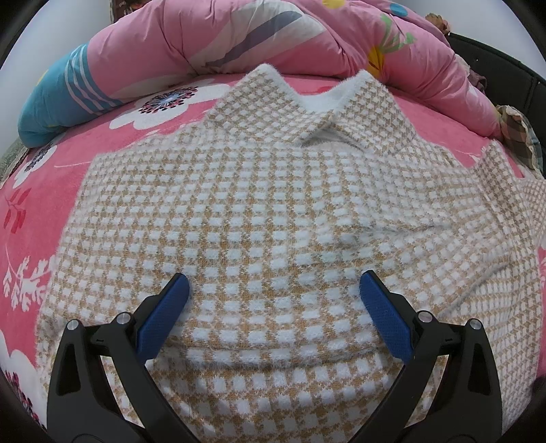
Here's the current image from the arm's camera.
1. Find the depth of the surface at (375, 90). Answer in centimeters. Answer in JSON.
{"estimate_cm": 20.0}
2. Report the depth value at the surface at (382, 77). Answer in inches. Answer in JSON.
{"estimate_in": 15.1}
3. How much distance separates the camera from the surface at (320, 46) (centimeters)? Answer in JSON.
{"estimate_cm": 32.1}
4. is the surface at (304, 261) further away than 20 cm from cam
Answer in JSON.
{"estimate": false}
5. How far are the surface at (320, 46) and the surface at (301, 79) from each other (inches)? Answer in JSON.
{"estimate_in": 3.6}
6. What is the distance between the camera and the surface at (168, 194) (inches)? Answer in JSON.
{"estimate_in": 5.4}
